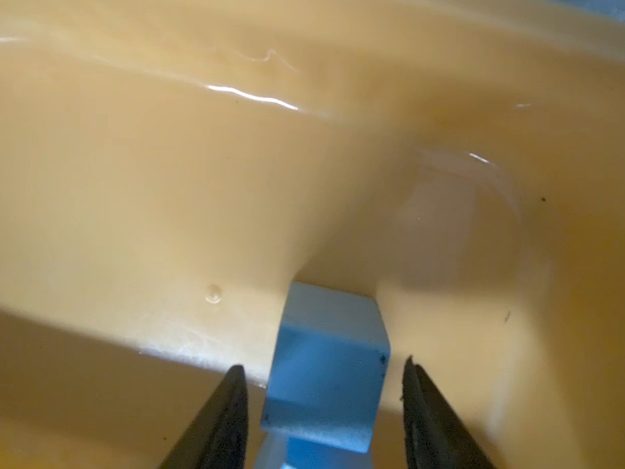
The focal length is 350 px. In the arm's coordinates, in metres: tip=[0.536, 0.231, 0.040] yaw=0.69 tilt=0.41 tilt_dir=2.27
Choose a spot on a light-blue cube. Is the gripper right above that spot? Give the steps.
Light-blue cube: at (333, 346)
Where the gripper would land: (318, 384)
Gap right in the picture ≈ 0.004 m
Gap up in the picture ≈ 0.014 m
Picture right, in the arm's axes = (cos(yaw), sin(yaw)) = (cos(0.69), sin(0.69)) = (0.771, 0.637)
Picture up, in the arm's axes = (-sin(yaw), cos(yaw)) = (-0.637, 0.771)
Move = gap right × picture right + gap up × picture up = 0.004 × (0.771, 0.637) + 0.014 × (-0.637, 0.771) = (-0.006, 0.013) m
Target = tip + move = (0.536, 0.231) + (-0.006, 0.013) = (0.530, 0.244) m
Distance to move = √((-0.006)² + 0.013²) = 0.014 m
Lined up (within 0.02 m)? 0.014 < 0.02, so yes
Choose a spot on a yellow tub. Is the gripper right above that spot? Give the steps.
Yellow tub: at (150, 107)
Where the gripper would land: (318, 384)
Gap right in the picture ≈ -0.058 m
Gap up in the picture ≈ 0.074 m
Picture right, in the arm's axes = (cos(yaw), sin(yaw)) = (cos(0.69), sin(0.69)) = (0.771, 0.637)
Picture up, in the arm's axes = (-sin(yaw), cos(yaw)) = (-0.637, 0.771)
Move = gap right × picture right + gap up × picture up = -0.058 × (0.771, 0.637) + 0.074 × (-0.637, 0.771) = (-0.092, 0.020) m
Target = tip + move = (0.536, 0.231) + (-0.092, 0.020) = (0.444, 0.251) m
Distance to move = √((-0.092)² + 0.020²) = 0.094 m
Lined up (within 0.02 m)? 0.094 ≥ 0.02, so no
